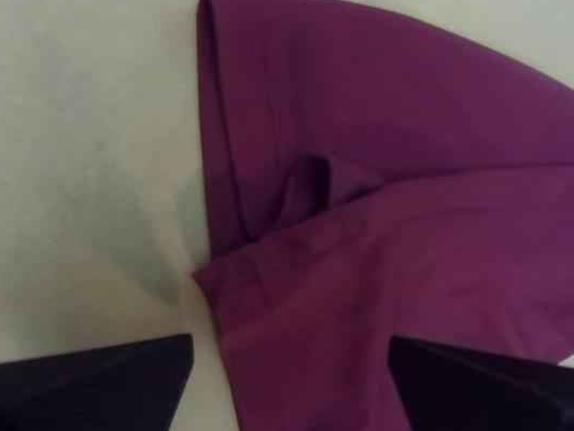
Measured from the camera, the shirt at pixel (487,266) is 0.166 m away.
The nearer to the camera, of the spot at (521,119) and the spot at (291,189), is the spot at (291,189).
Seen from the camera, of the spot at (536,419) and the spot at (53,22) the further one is the spot at (53,22).
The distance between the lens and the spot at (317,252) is 0.133 m.
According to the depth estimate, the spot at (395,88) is 0.145 m from the camera.
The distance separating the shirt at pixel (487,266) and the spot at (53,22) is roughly 0.214 m.
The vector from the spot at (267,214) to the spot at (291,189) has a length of 0.012 m.
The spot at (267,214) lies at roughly 0.128 m from the camera.
